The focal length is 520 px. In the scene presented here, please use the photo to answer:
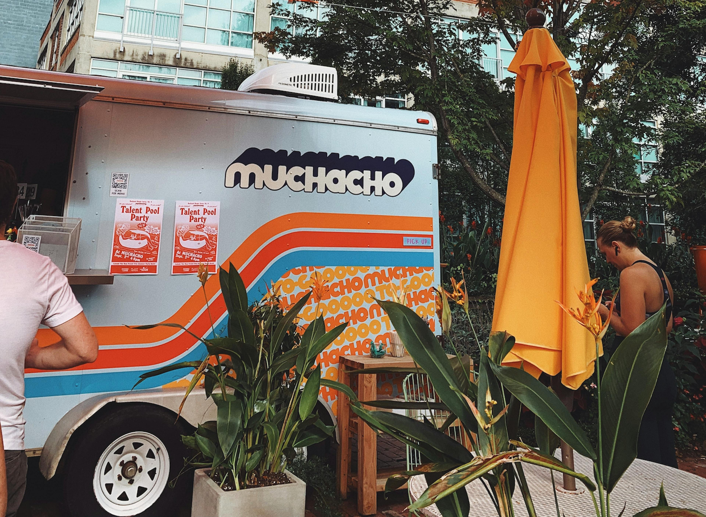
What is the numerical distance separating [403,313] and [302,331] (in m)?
2.83

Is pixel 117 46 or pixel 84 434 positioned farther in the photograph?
pixel 117 46

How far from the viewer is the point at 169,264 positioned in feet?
12.7

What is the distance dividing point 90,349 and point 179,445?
78.5 inches

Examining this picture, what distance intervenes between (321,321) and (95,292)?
1.88 m

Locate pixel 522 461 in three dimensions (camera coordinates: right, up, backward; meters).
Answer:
(0.40, -0.48, -1.23)

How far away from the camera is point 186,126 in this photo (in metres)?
3.98

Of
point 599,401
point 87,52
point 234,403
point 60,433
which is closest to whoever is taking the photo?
point 599,401

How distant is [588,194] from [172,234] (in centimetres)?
935

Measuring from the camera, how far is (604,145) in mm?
9156

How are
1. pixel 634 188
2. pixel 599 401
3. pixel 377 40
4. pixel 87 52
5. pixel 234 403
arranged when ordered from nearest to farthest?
pixel 599 401 → pixel 234 403 → pixel 634 188 → pixel 377 40 → pixel 87 52

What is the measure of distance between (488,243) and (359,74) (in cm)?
412

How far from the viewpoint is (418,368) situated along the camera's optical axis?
1702mm

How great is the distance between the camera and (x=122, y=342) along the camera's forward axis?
3693 millimetres

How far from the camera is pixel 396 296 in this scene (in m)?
1.72

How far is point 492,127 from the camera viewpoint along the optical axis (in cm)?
1012

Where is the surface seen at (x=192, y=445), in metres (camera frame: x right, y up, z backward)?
(-0.85, -0.99, -2.77)

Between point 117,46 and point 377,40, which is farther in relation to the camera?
point 117,46

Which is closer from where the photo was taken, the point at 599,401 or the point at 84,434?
the point at 599,401

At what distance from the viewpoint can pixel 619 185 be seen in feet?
38.3

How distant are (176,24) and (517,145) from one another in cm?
1906

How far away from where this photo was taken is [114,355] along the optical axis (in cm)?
367

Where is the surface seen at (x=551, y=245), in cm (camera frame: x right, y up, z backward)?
(100, 7, -263)
